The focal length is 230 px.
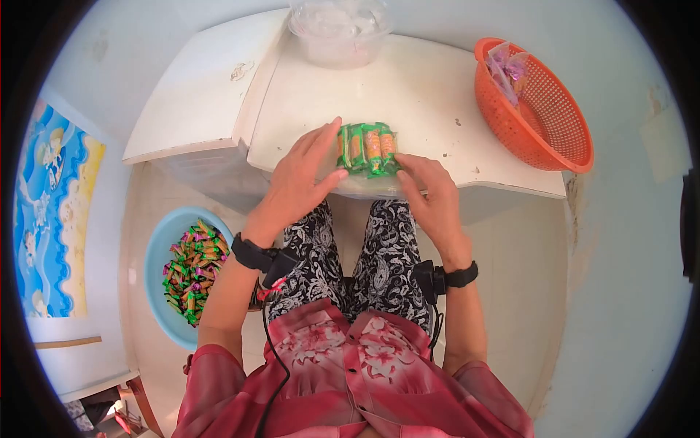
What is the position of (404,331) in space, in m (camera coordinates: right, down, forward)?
(0.102, 0.225, 0.441)

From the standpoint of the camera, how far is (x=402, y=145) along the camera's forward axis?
38.0 centimetres

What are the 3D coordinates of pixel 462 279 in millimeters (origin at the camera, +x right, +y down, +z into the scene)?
(154, 77, 297)

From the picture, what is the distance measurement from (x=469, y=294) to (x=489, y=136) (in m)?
0.334

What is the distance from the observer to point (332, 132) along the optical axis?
28.7cm

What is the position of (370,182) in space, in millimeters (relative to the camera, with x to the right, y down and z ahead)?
(19, -66, 331)

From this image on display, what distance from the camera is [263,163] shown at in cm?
36.2

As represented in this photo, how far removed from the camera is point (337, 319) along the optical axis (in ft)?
1.442

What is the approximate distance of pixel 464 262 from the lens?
301mm

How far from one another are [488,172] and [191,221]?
811mm

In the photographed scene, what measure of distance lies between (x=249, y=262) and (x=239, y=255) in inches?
0.71

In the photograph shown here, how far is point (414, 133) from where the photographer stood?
385mm

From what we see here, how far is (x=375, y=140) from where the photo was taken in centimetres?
32.8

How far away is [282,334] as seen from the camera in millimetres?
425

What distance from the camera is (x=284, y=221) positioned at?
29.0cm

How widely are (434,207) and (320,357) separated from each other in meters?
0.280

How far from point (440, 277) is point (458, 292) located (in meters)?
0.041

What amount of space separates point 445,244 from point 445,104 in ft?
1.058
